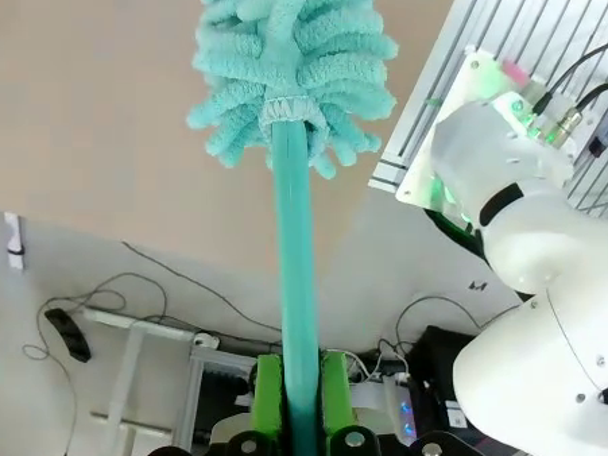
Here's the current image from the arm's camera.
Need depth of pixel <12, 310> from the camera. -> Around 6.6 feet
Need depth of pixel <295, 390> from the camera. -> Around 0.4 feet
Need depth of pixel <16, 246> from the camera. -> Around 5.6 feet
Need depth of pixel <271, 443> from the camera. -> Around 0.3 feet
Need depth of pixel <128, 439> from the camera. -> Around 8.6 feet
